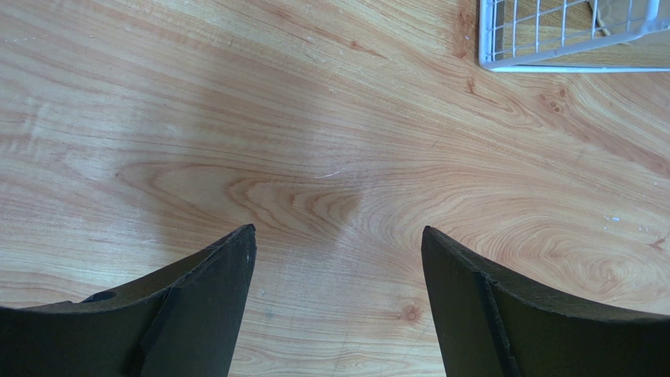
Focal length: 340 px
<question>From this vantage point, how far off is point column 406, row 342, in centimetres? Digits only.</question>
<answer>21.4</answer>
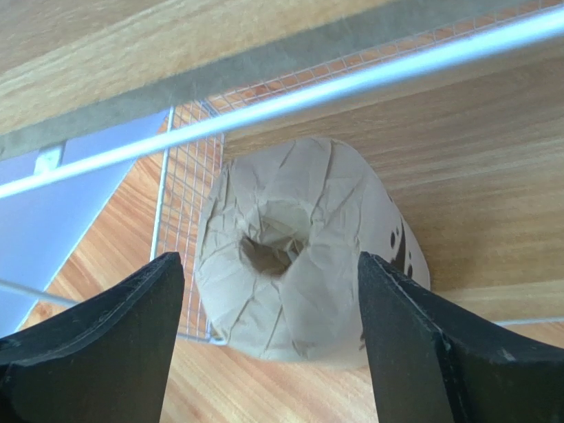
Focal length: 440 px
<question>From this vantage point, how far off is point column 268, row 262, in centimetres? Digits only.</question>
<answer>21.6</answer>
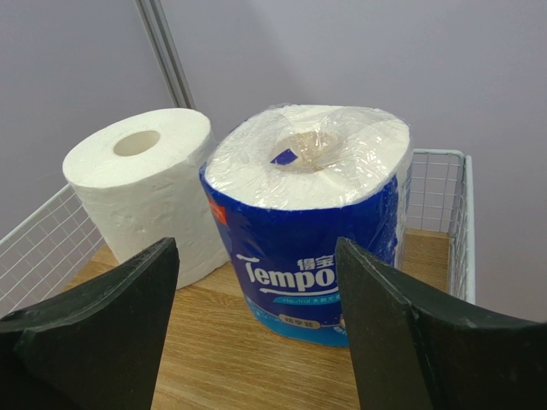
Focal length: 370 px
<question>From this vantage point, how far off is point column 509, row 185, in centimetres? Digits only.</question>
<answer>43.1</answer>
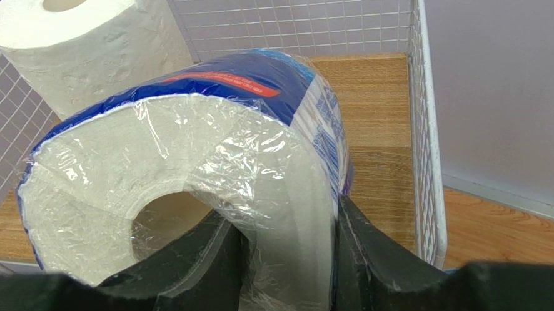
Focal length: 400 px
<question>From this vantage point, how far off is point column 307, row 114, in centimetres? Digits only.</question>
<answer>12.6</answer>
